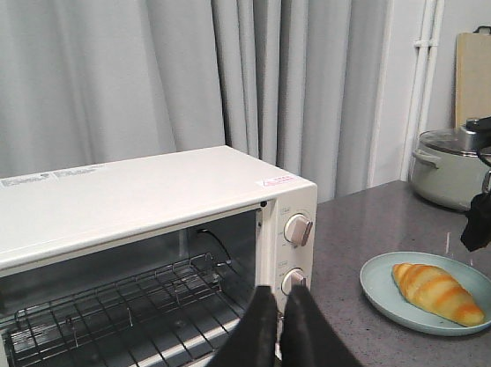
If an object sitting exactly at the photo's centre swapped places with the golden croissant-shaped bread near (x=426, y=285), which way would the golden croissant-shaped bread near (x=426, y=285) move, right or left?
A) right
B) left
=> B
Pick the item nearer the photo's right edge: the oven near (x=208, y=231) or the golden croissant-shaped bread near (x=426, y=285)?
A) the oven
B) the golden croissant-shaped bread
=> B
